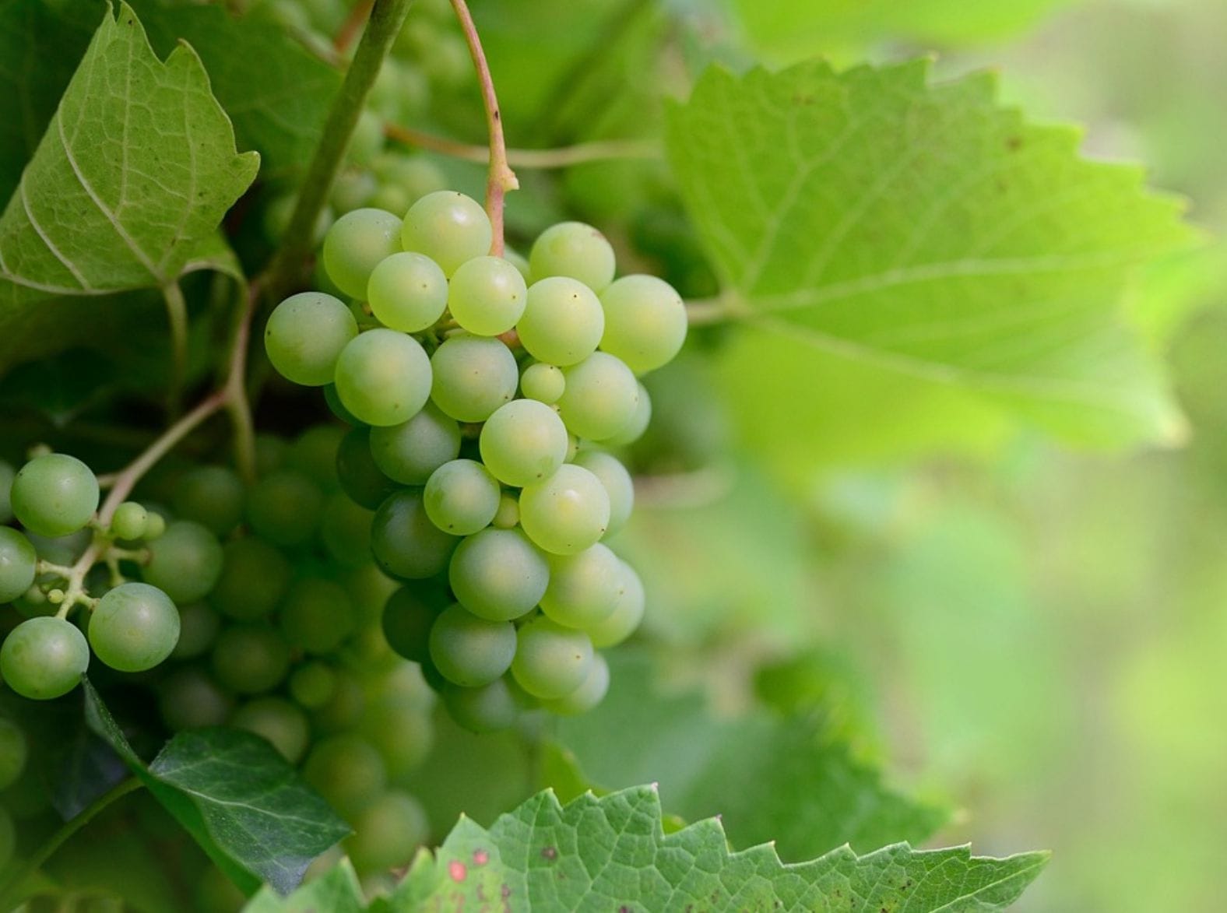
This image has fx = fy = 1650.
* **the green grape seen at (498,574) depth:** 229 mm
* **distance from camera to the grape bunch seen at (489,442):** 229 mm
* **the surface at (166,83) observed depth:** 228 mm
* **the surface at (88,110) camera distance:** 229 mm
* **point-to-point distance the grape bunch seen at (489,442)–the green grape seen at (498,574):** 18 mm
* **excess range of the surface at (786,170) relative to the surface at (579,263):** 52 mm
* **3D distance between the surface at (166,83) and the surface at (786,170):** 117 mm
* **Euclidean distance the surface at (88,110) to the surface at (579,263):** 73 mm
